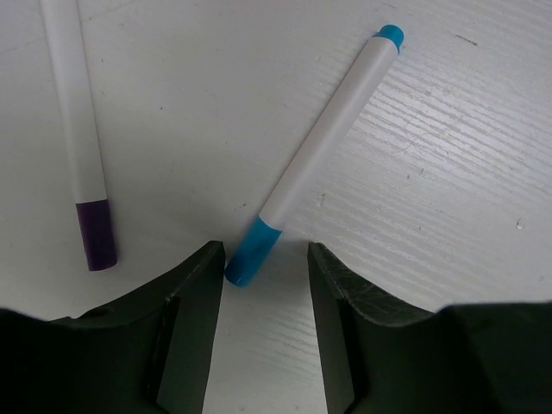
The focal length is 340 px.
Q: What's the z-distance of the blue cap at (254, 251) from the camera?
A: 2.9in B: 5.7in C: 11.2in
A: B: 5.7in
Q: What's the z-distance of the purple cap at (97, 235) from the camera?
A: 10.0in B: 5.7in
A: B: 5.7in
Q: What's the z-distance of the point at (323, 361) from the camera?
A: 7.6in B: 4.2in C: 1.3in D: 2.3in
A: B: 4.2in
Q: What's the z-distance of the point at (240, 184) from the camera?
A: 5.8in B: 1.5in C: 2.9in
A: A: 5.8in
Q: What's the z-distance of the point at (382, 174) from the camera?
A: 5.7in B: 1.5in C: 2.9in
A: A: 5.7in
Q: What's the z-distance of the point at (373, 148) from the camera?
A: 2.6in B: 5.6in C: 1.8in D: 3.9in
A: B: 5.6in
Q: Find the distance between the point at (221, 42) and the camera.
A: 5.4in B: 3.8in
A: A: 5.4in
